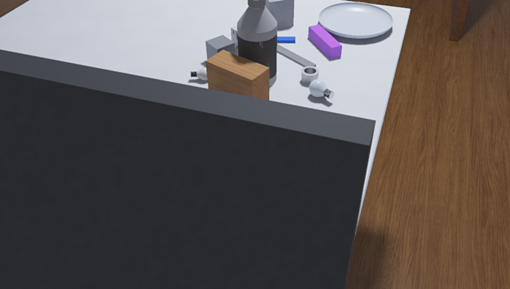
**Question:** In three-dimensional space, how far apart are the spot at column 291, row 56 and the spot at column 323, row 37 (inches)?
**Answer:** 3.1

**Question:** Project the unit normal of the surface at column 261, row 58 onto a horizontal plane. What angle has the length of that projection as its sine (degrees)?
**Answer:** 90

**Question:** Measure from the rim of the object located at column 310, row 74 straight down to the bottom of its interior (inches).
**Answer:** 0.6

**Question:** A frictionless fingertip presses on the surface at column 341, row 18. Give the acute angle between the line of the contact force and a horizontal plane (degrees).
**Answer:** 90

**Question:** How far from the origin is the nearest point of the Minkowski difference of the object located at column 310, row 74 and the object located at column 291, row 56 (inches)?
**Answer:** 0.8

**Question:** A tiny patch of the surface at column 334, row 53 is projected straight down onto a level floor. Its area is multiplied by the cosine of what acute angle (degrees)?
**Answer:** 90

